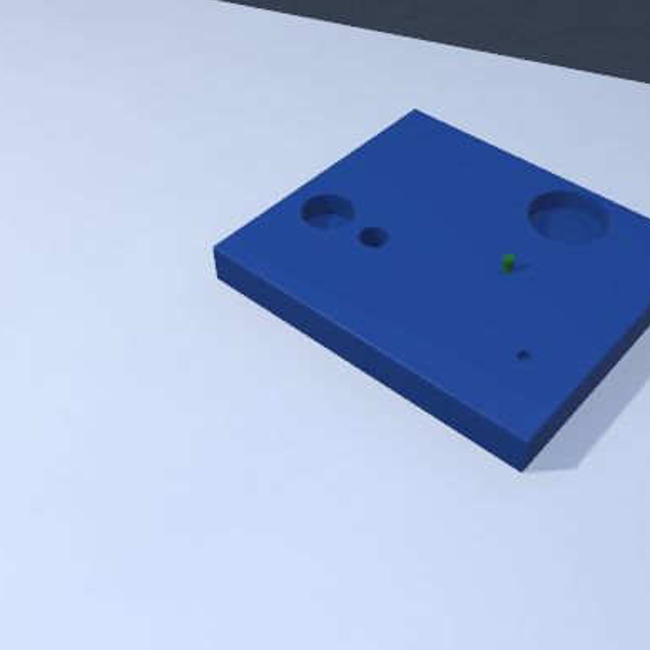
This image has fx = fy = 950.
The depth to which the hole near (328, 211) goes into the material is 1.5 centimeters.
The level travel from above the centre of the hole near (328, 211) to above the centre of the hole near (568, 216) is 13.8 centimeters.
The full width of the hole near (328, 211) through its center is 3.2 centimeters.
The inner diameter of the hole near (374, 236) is 1.7 centimeters.
